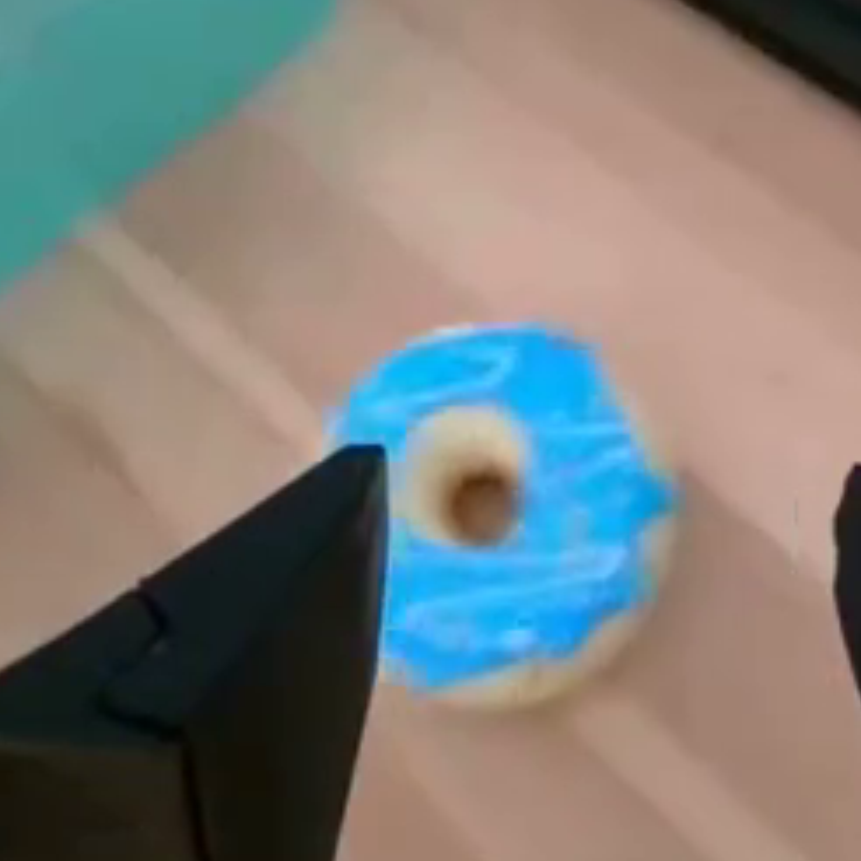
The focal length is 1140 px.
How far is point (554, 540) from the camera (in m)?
0.233
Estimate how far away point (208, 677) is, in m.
0.062
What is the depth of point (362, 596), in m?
0.092
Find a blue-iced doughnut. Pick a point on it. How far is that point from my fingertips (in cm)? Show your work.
Where the fingertips would meet: at (625, 496), depth ≈ 10.9 cm
Blue-iced doughnut: at (491, 400), depth ≈ 24.6 cm
Ahead = object depth - fingertip depth = 24.6 - 10.9 = 13.7 cm
Right of the fingertips ≈ -1.6 cm
Down from the fingertips ≈ 0.3 cm
Distance = √(ahead² + right² + down²) = √(13.7² + (-1.6)² + 0.3²) = 13.8 cm
